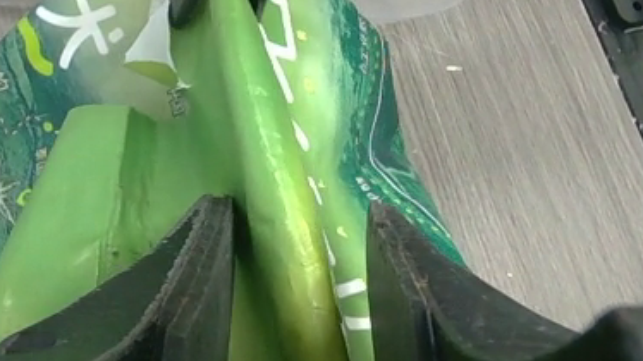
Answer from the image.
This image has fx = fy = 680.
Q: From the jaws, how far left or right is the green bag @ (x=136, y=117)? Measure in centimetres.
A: left by 4.1 cm
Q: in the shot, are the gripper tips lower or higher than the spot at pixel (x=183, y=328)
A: higher
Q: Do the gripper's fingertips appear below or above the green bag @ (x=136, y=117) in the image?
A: below
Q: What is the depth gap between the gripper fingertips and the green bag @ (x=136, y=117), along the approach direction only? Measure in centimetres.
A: 3.0 cm
